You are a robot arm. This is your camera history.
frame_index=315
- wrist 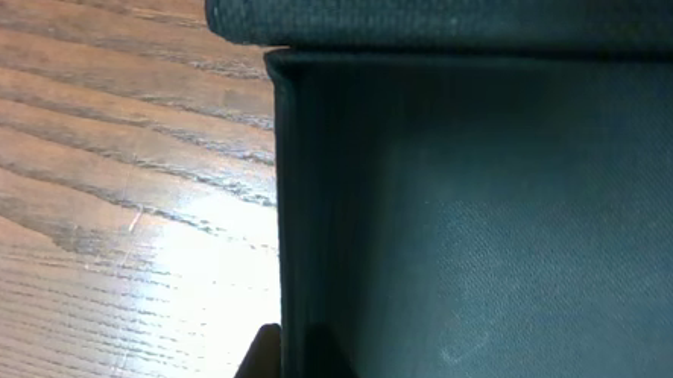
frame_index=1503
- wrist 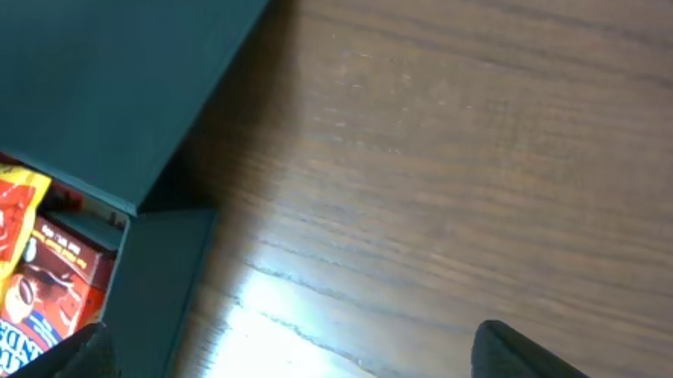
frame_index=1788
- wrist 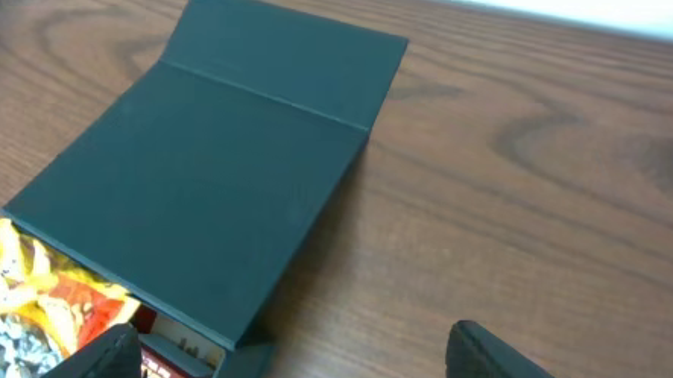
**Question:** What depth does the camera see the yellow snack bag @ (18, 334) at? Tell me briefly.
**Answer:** 31.9cm, roughly.

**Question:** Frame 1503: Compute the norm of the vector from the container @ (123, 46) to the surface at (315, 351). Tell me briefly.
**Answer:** About 20.3cm, straight-line.

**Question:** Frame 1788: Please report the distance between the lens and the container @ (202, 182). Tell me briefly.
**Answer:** Estimated at 33.8cm.

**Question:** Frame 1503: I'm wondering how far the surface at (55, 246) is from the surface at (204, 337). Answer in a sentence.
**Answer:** My estimate is 10.8cm.

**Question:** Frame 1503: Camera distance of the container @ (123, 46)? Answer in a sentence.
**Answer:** It's roughly 26.1cm from the lens.

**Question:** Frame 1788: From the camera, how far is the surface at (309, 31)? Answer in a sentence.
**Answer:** Its depth is about 39.8cm.

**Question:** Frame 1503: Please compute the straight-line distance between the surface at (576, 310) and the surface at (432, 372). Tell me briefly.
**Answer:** Approximately 7.7cm.

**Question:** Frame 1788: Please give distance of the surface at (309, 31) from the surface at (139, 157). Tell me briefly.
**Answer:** Estimated: 16.8cm.

